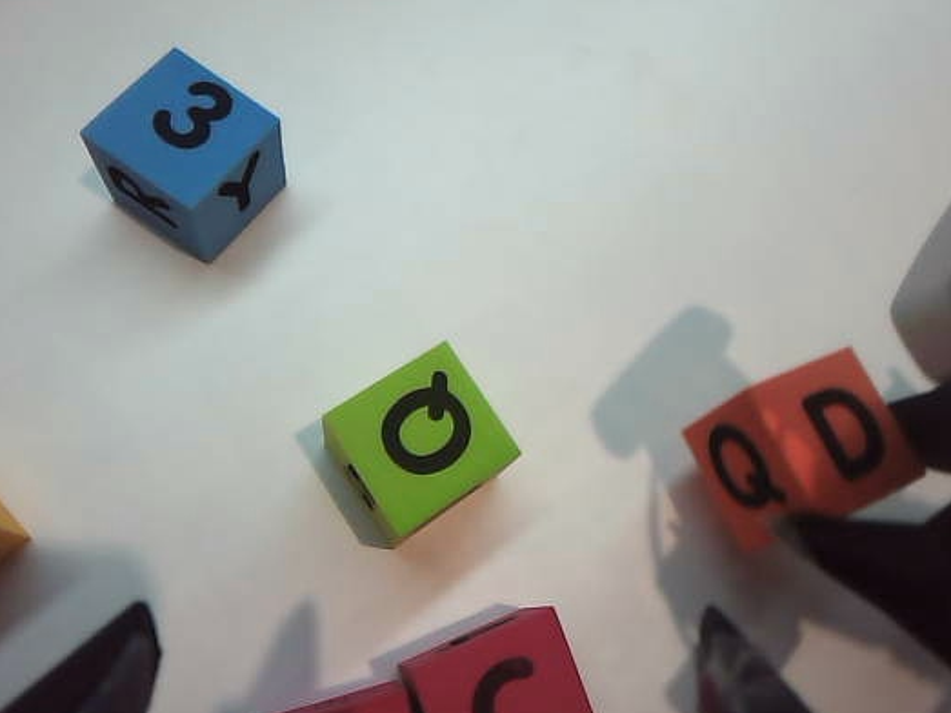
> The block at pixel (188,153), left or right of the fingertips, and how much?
My estimate is 11.0 cm to the left.
